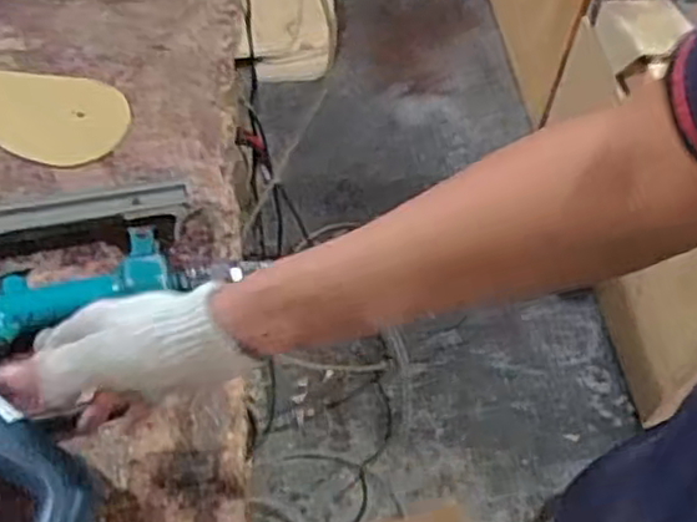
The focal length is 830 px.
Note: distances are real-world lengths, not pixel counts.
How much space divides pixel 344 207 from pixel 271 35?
0.55m

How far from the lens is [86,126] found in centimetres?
79.7

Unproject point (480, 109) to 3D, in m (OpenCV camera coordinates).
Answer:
(0.295, -0.339, 1.839)

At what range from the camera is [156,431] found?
626 mm

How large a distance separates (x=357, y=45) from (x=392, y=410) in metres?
0.91

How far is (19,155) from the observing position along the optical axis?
0.77m

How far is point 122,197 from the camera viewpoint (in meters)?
0.72

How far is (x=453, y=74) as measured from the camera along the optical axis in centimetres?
189.0

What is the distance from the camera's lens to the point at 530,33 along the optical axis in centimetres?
183.8

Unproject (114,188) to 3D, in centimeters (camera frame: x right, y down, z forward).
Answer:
(-20.7, -6.4, 74.1)

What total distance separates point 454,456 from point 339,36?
1.02m

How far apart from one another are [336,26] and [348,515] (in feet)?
3.67

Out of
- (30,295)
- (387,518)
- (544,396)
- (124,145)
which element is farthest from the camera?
(544,396)

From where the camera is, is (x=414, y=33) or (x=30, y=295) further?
(x=414, y=33)

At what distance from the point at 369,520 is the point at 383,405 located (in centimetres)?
19.7

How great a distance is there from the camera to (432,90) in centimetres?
187.3

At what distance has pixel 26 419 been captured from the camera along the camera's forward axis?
0.55m

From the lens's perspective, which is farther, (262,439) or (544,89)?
(544,89)

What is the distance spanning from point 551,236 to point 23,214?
462 mm

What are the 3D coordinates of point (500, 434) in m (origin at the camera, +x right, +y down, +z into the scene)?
(0.266, 0.303, 1.429)

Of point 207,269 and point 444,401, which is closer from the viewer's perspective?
point 207,269

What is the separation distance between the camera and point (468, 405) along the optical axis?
1.45 m

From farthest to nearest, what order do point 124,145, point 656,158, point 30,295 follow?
point 124,145
point 30,295
point 656,158
